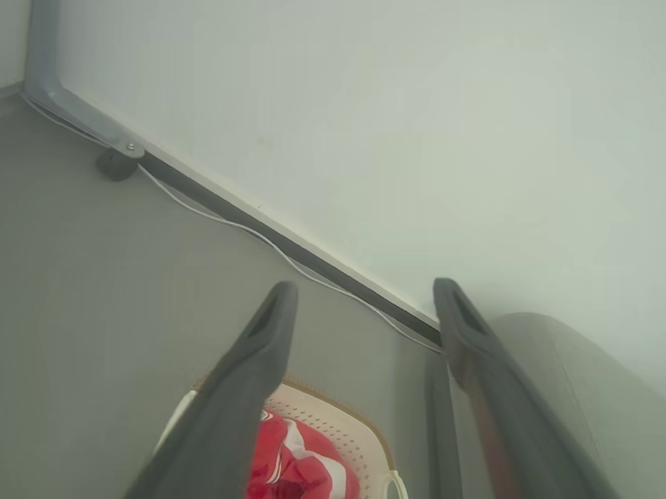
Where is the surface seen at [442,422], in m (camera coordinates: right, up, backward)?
(0.230, -0.364, -0.671)

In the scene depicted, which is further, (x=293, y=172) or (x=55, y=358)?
(x=293, y=172)

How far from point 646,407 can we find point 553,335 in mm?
213

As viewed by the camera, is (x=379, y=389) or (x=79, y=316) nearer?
(x=79, y=316)

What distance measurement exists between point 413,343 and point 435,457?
0.287 m

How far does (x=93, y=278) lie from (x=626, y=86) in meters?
0.894

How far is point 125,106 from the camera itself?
68.8 cm

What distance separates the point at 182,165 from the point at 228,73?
22.3 centimetres

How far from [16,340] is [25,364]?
0.035 meters

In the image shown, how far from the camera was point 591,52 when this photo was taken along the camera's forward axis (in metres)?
0.469

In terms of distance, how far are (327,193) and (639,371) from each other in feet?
3.494

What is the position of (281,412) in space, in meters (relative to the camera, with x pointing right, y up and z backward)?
(-0.074, -0.235, -0.488)

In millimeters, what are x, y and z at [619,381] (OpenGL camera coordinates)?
(540, -250, -560)

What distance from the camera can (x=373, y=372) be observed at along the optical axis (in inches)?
29.79

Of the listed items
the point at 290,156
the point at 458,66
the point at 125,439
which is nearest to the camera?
the point at 125,439

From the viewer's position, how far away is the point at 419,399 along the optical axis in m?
0.784

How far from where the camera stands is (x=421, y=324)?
914 millimetres

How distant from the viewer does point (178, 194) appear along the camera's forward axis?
759mm

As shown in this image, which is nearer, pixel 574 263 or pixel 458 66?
pixel 458 66

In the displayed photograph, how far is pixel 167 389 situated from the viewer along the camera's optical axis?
51.1 cm

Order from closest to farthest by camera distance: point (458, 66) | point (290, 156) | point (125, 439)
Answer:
point (125, 439)
point (458, 66)
point (290, 156)

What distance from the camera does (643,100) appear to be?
0.487m

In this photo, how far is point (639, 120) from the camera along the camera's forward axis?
505 mm
